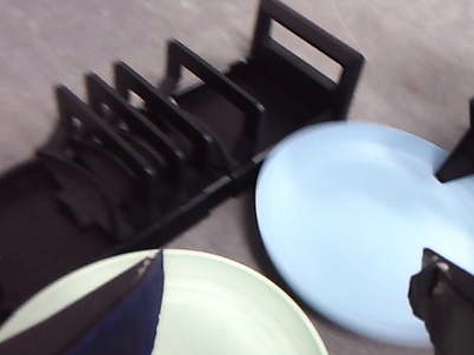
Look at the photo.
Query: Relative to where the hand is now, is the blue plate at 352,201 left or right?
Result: right
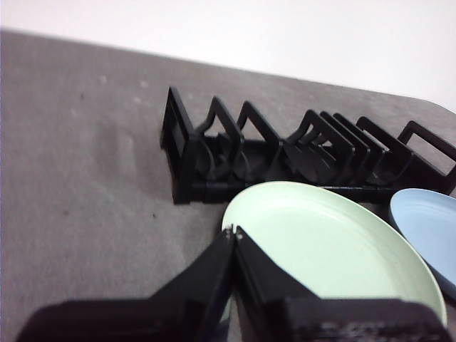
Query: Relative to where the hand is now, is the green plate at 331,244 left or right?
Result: right
